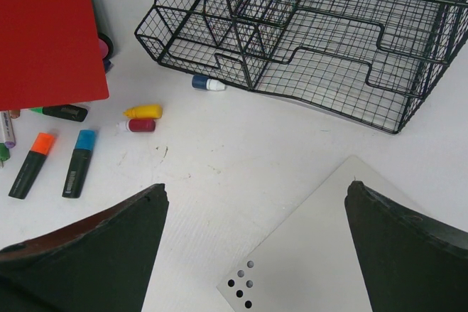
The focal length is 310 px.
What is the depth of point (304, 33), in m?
0.499
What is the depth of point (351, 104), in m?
0.436
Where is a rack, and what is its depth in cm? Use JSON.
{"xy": [345, 45], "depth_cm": 47.8}
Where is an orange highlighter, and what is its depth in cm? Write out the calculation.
Location: (44, 142)
Endpoints: (16, 197), (48, 133)
Size in the image = √((48 - 16)² + (197 - 133)²) = 72 px
True size ≈ 10.7 cm
Distance from the camera = focal length × true size / size in the image = 310 × 10.7 / 72 = 46.1 cm
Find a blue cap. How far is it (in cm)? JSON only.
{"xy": [86, 141], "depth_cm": 46.9}
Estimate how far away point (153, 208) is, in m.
0.128
